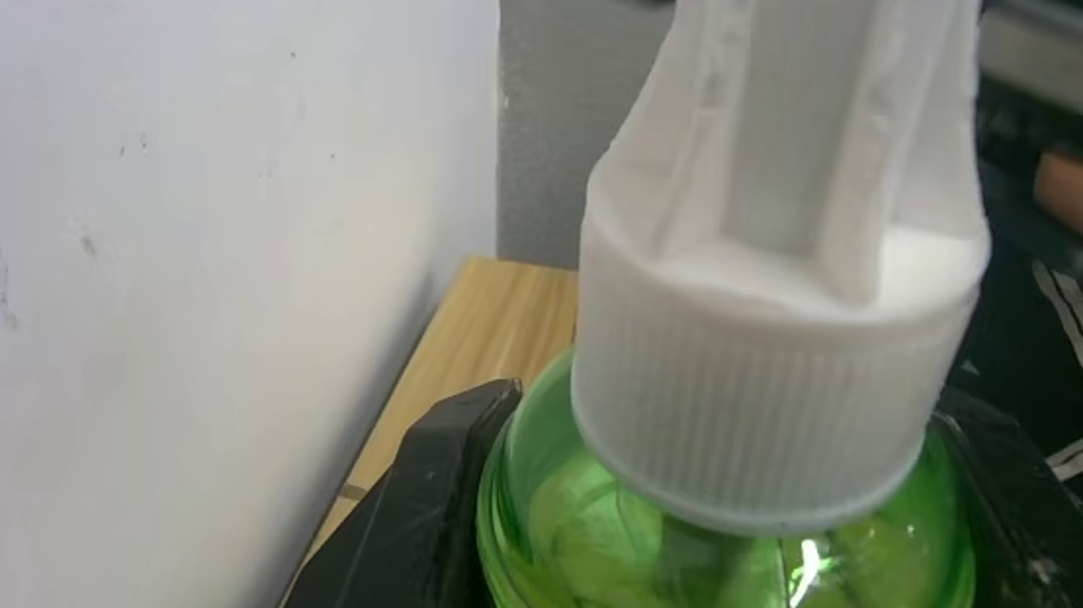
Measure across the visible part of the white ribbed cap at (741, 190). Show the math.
Actual size ≈ 3.0 cm
Edges: (591, 180), (981, 207)
Size in pixels = sqrt((981 - 591)^2 + (207 - 180)^2) = 391 px
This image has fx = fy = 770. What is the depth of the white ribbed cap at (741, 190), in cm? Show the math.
Depth = focal length * actual size / size in pixels = 770 * 3.0 / 391 = 5.9 cm
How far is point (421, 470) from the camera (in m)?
0.07
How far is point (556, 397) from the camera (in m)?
0.07
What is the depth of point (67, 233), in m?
0.23
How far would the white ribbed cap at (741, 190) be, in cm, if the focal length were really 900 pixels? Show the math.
Depth = focal length * actual size / size in pixels = 900 * 3.0 / 391 = 6.9 cm
